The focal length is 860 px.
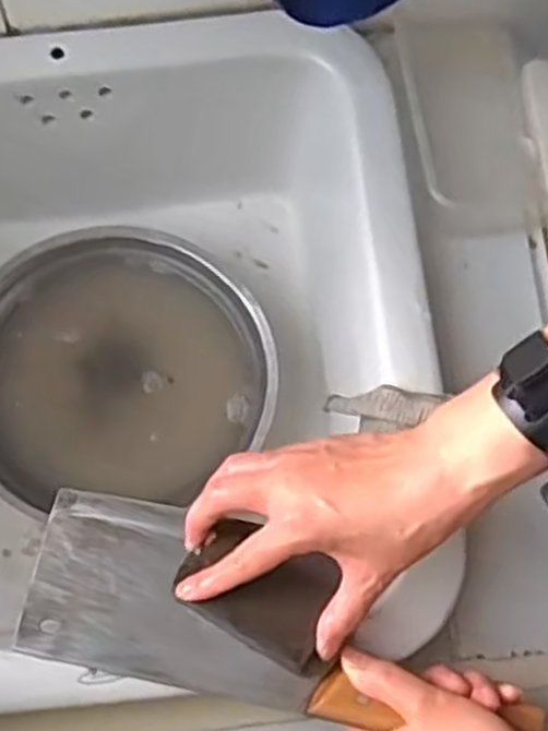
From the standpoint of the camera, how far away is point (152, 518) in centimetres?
52.1

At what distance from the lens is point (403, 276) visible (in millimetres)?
568

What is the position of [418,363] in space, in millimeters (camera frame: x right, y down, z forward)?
(90, 0, 553)

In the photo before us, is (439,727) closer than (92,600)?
Yes

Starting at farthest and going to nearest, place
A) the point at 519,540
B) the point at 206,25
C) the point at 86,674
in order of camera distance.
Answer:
the point at 206,25
the point at 519,540
the point at 86,674

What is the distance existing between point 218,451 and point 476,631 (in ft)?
0.73

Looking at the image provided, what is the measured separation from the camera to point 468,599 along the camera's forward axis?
555 mm

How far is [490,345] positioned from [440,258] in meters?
0.07

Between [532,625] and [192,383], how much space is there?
1.000 feet

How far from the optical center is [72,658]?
47.8 cm

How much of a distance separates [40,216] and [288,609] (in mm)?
432

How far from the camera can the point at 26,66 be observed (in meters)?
0.61

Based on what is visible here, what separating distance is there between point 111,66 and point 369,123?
181mm

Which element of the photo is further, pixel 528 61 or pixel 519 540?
pixel 528 61

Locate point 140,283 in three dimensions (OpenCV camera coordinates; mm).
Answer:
(-108, -65, 700)

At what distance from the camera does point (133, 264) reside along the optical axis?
700 millimetres

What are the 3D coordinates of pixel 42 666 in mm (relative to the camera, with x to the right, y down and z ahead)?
(-134, 173, 476)

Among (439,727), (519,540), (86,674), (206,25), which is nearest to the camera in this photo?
(439,727)

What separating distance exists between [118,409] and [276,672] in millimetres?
265

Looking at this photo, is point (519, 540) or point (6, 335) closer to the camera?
point (519, 540)

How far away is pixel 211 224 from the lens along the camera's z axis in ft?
2.50

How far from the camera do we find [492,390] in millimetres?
418

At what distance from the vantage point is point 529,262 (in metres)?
0.64
